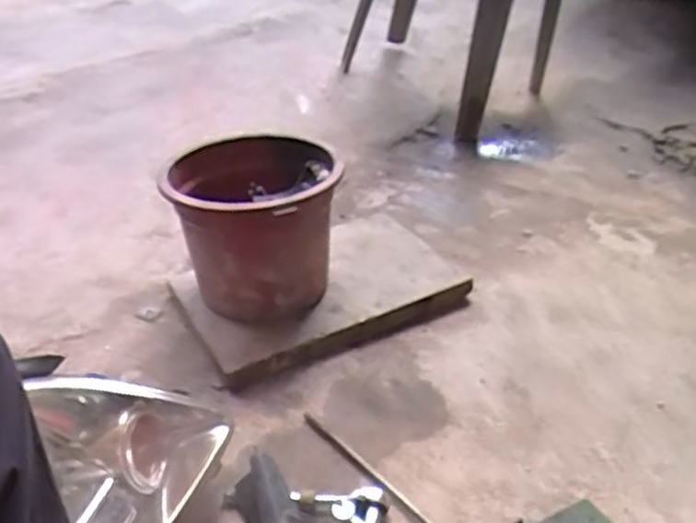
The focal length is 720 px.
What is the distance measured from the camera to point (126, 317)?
112.8cm

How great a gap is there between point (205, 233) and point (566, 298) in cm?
60.7

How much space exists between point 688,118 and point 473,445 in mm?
1455

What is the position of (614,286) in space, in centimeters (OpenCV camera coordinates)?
(46.1, 4.4, 124.6)

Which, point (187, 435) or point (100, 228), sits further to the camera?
point (100, 228)

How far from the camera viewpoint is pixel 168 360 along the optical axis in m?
1.033

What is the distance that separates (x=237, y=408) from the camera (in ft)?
3.140

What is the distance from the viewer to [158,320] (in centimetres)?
112.9

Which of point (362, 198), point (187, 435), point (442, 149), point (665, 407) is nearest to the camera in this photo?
point (187, 435)

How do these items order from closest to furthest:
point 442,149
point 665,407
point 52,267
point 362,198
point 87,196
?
point 665,407
point 52,267
point 87,196
point 362,198
point 442,149

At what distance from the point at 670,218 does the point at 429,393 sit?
73.9 cm

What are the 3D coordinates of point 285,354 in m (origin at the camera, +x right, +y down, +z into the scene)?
(-0.090, 0.135, 1.038)

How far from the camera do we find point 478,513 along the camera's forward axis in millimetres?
815

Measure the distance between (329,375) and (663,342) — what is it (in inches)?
19.88

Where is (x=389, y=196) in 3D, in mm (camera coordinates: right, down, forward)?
(86, -134, 1485)

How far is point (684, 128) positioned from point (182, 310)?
4.735 ft

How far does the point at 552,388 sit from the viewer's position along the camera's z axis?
3.278ft

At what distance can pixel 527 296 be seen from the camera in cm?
118.0

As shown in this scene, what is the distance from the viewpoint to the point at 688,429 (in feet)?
3.057

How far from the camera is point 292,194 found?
0.939m

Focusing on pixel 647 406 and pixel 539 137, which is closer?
pixel 647 406

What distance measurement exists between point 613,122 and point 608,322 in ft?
3.906

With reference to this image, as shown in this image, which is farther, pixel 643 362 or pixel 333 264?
pixel 333 264
